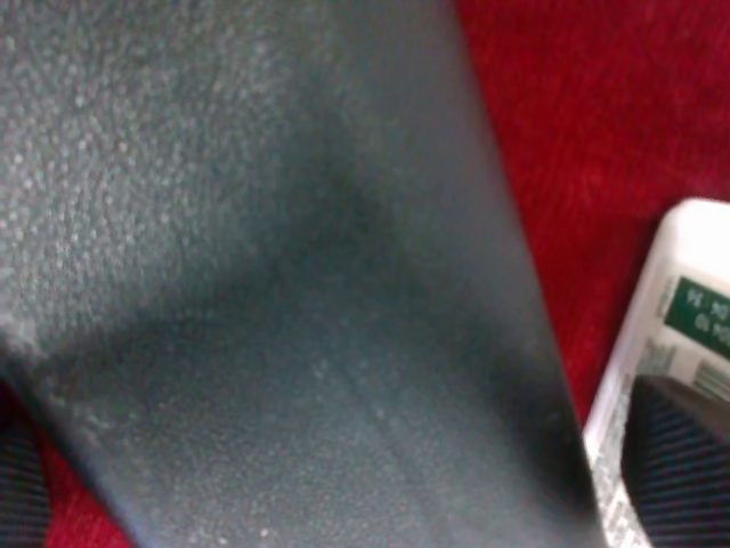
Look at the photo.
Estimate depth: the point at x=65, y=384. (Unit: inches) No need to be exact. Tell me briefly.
Somewhere near 4 inches.

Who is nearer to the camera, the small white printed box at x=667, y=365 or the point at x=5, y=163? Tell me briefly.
The point at x=5, y=163, by the look of it.

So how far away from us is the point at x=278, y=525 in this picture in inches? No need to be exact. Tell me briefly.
Estimated at 4 inches.

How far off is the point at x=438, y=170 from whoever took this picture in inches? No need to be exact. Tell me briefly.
3 inches, roughly.

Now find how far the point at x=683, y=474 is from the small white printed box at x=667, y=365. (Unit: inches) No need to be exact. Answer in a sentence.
I'd say 1 inch.

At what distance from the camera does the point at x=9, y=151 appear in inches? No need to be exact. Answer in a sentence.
It's about 3 inches away.

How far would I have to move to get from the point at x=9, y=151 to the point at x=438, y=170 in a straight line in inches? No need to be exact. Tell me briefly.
Straight line: 2 inches.

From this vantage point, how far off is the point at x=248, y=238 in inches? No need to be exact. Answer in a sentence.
The camera is 3 inches from the point at x=248, y=238.

